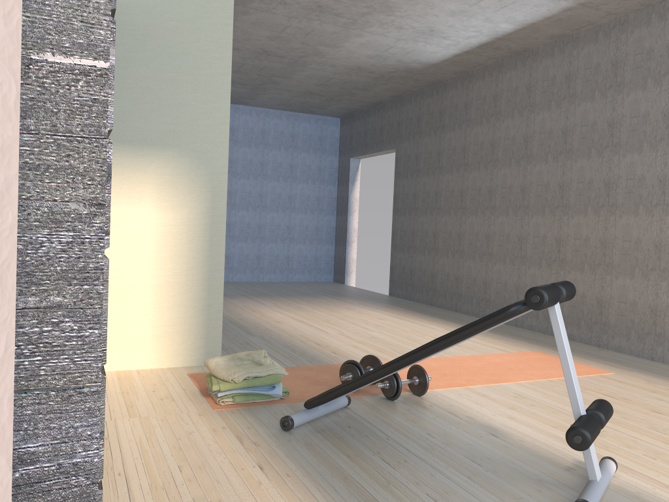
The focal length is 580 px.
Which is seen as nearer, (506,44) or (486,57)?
(506,44)

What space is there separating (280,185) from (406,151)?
2.43 m

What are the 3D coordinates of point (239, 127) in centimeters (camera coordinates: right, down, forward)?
(-149, -194, 906)

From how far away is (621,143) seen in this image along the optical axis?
4.77 m

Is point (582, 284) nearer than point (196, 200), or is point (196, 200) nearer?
point (196, 200)

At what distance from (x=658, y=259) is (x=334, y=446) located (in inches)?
129

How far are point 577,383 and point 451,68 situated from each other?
5.11m

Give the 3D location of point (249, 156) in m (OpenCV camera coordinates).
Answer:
(-1.35, -1.49, 9.15)

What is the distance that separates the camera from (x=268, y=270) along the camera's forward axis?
9.39 meters

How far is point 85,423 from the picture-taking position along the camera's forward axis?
0.62 meters

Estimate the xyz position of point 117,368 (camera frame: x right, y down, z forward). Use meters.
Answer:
(-1.31, 0.71, 3.51)

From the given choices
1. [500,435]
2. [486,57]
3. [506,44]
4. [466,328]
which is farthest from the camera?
[486,57]

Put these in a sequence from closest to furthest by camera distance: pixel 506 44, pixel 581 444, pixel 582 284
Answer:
pixel 581 444 < pixel 582 284 < pixel 506 44

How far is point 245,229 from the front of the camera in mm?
9190

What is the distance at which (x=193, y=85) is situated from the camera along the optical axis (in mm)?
3598

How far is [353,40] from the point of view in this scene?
5692 millimetres

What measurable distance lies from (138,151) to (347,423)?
2021 mm

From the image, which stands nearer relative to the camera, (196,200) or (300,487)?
(300,487)

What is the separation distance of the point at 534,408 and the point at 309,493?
63.1 inches

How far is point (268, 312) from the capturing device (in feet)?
20.1

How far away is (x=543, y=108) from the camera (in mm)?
5563

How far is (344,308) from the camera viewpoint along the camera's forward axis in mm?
6614

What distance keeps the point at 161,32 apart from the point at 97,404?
3.34 meters
